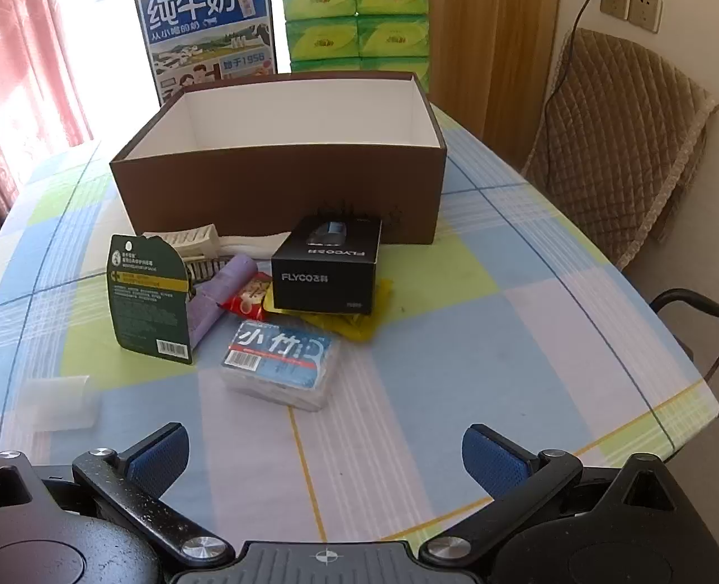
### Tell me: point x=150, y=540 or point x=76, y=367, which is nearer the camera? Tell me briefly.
Point x=150, y=540, by the look of it.

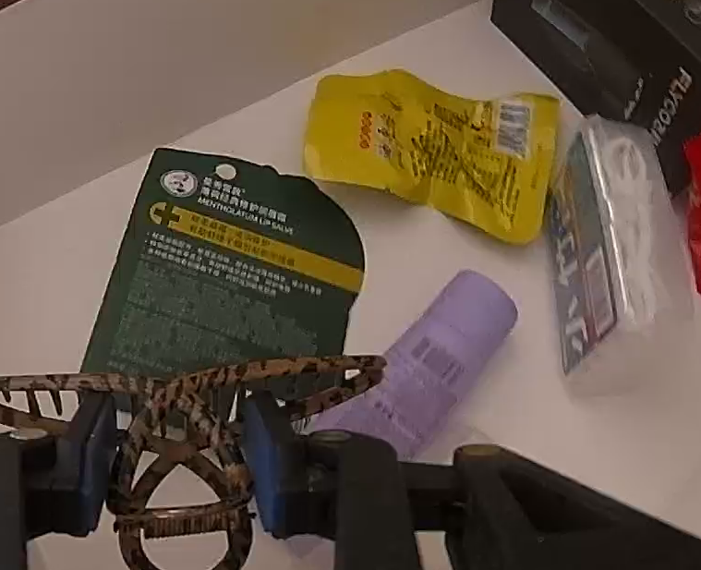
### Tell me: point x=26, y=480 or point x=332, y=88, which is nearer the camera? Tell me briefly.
Point x=26, y=480, by the look of it.

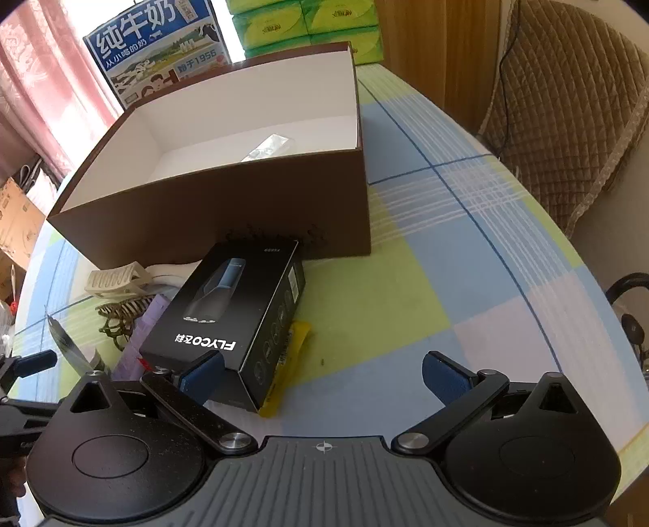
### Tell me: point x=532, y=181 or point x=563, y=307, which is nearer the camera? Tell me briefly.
Point x=563, y=307, by the look of it.

